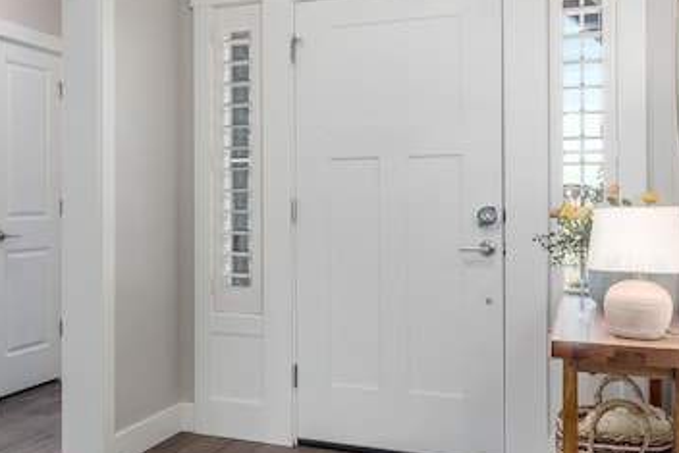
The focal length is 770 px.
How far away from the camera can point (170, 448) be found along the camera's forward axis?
347cm

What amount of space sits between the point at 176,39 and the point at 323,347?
5.41 ft

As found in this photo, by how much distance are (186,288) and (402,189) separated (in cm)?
117

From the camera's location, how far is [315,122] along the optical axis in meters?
3.53

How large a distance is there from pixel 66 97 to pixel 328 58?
1.19m

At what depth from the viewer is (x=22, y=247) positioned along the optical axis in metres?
4.33

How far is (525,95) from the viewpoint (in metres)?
3.24

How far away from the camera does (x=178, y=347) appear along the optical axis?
3.73 m

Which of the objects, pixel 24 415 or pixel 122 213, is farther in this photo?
pixel 24 415

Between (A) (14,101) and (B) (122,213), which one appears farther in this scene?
(A) (14,101)

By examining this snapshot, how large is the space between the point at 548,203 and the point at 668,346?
3.93 ft

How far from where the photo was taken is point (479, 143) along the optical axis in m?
3.31

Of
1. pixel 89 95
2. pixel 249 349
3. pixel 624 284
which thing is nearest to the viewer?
pixel 624 284

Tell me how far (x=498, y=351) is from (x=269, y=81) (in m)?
1.57

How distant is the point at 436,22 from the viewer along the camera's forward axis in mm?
3371

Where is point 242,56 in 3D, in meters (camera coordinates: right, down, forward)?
(-0.47, -0.82, 3.65)

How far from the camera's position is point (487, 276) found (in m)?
3.32

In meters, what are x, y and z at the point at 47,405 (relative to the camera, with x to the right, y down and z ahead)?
(-1.62, 1.00, 4.10)

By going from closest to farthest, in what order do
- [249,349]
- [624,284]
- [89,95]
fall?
1. [624,284]
2. [89,95]
3. [249,349]

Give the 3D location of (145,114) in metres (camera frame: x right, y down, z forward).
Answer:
(-0.89, -0.51, 3.43)

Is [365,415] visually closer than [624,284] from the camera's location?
No

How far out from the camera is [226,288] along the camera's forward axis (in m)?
3.67

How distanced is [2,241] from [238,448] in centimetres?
183
